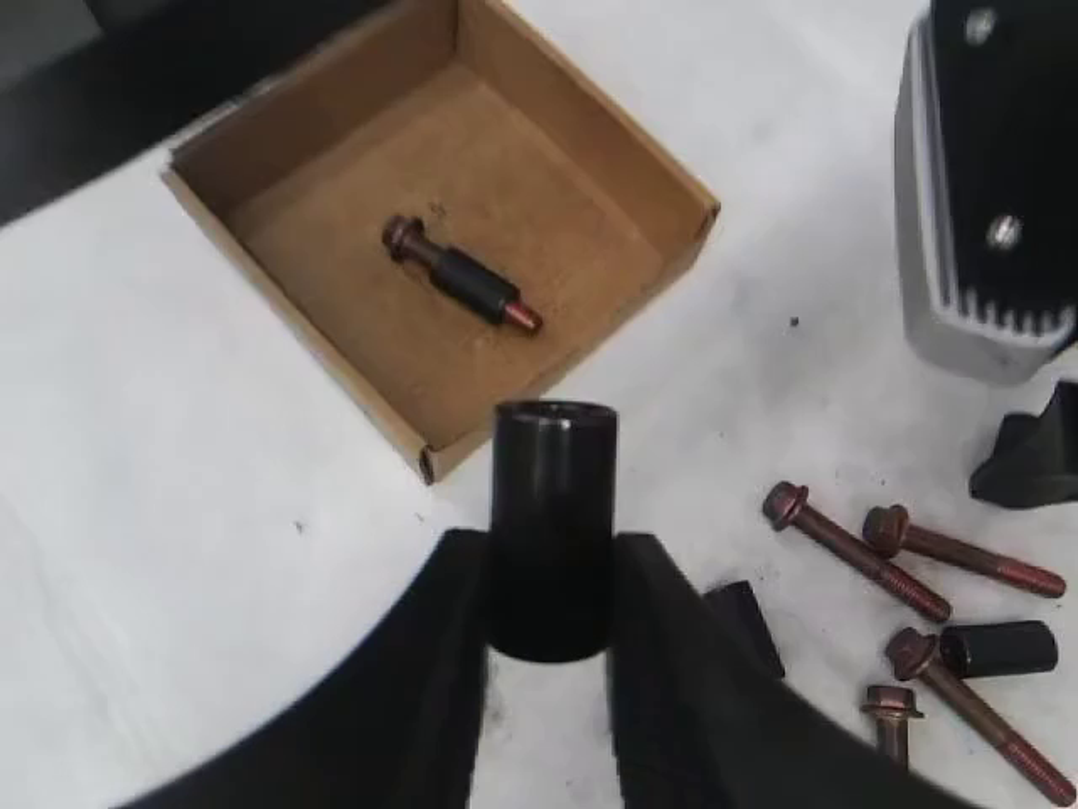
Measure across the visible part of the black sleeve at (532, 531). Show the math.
Real size: about 1.7 cm
Endpoints: (489, 530), (611, 533)
Apparent size = sqrt((611 - 489)^2 + (533 - 530)^2) = 122 px
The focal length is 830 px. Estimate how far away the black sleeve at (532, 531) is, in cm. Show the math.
Distance = focal length * real size / apparent size = 830 * 1.7 / 122 = 11.6 cm
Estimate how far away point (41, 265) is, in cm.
34.1
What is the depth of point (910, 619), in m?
0.308
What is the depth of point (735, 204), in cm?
37.2
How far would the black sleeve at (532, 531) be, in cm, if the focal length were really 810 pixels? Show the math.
Distance = focal length * real size / apparent size = 810 * 1.7 / 122 = 11.3 cm
